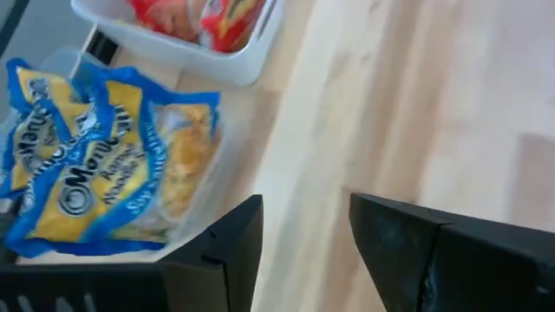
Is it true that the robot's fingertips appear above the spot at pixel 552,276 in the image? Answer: yes
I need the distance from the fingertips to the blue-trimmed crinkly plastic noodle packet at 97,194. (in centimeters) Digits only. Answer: 15.7
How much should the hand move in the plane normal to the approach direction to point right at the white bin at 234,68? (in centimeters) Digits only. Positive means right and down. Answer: (-5.7, -4.4)
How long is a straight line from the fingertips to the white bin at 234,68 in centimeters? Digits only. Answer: 21.6
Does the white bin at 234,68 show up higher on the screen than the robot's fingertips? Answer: yes
